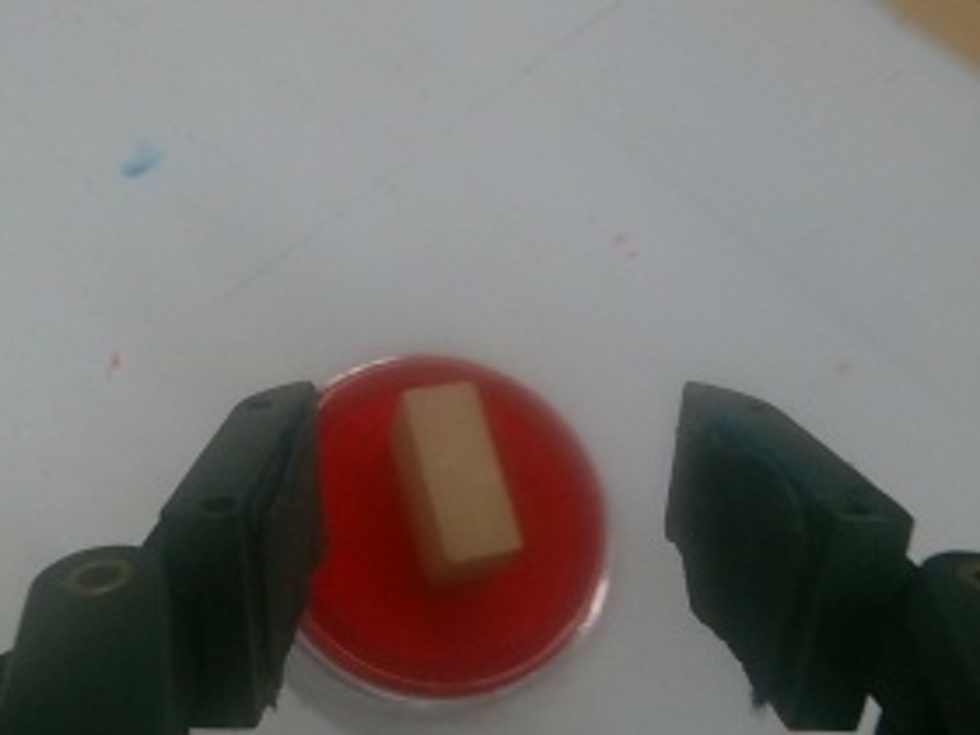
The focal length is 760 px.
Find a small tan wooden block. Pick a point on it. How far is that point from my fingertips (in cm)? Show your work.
Where the fingertips would meet: pixel (496, 463), depth ≈ 11.2 cm
Small tan wooden block: pixel (460, 509), depth ≈ 14.3 cm
Forward = object depth - fingertip depth = 14.3 - 11.2 = 3.1 cm
Right of the fingertips ≈ -0.4 cm
Down from the fingertips ≈ 1.0 cm
Total distance = √(forward² + right² + down²) = √(3.1² + (-0.4)² + 1.0²) = 3.3 cm
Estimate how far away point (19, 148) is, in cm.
19.9
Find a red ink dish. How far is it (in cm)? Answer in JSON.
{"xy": [425, 642], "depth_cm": 15.4}
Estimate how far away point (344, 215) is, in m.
0.210
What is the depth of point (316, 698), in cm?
16.0
